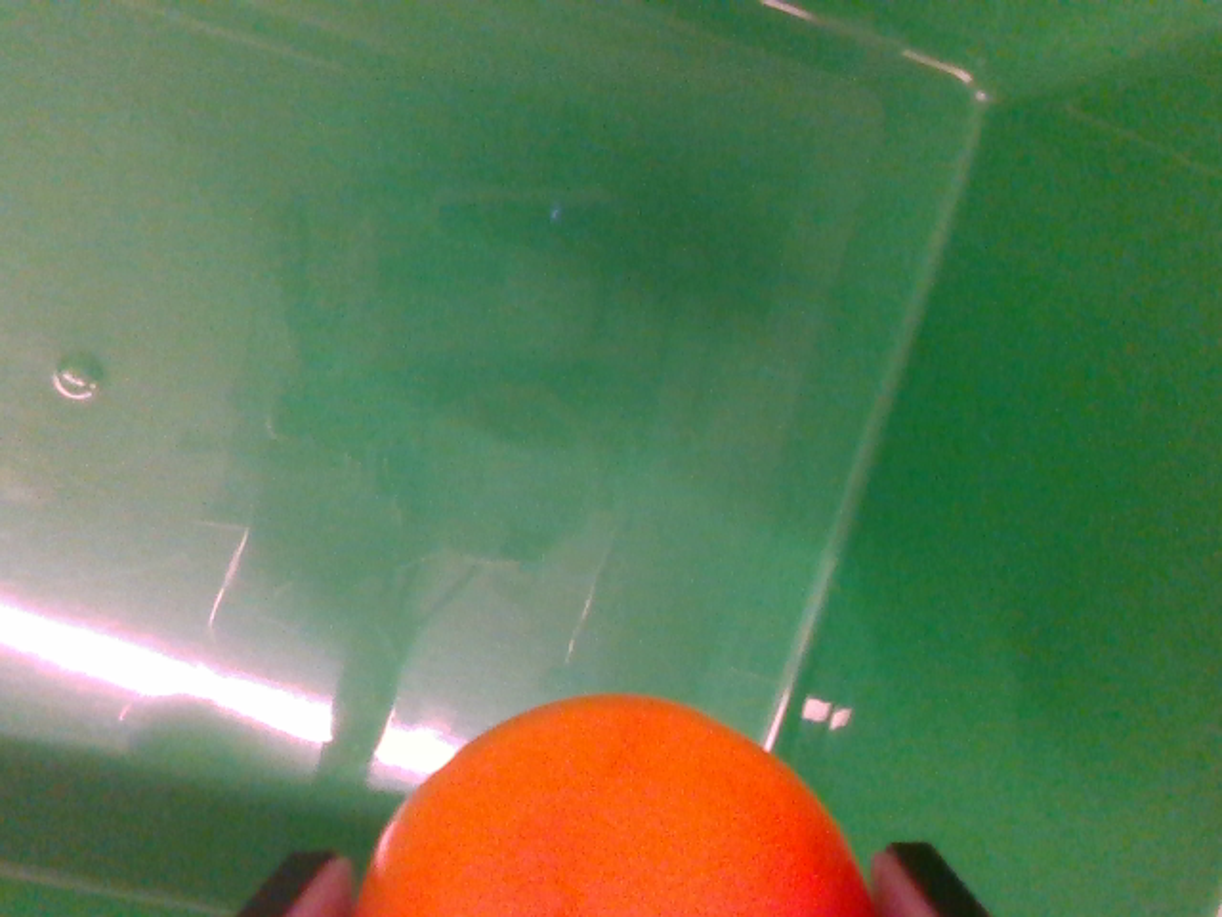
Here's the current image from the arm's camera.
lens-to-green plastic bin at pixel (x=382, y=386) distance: 25.4 cm
